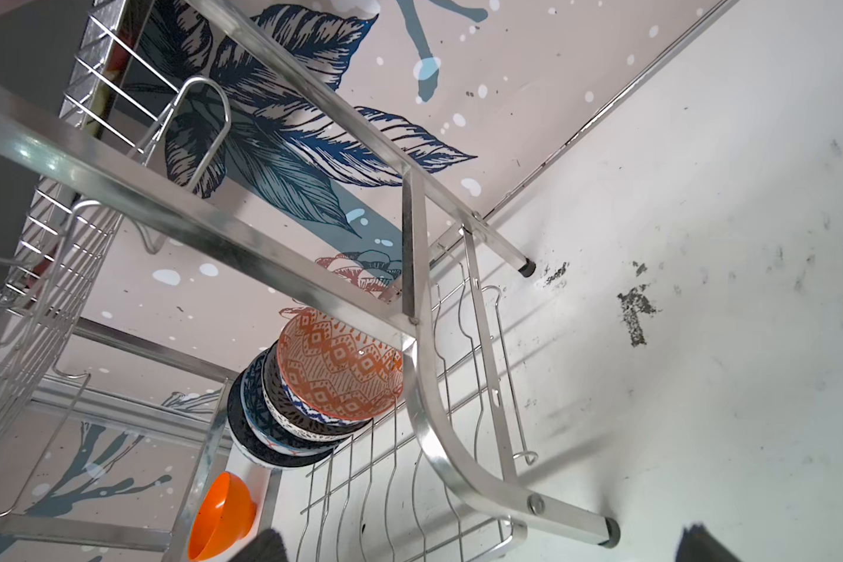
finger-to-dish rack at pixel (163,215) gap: 137 millimetres
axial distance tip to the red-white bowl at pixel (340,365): 284 millimetres
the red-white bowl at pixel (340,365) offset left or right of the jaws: left 141 millimetres
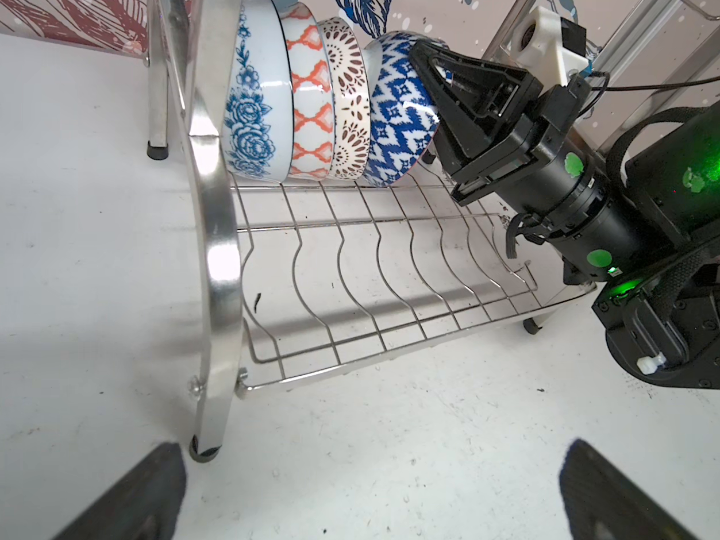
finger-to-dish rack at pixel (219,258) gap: 76 millimetres
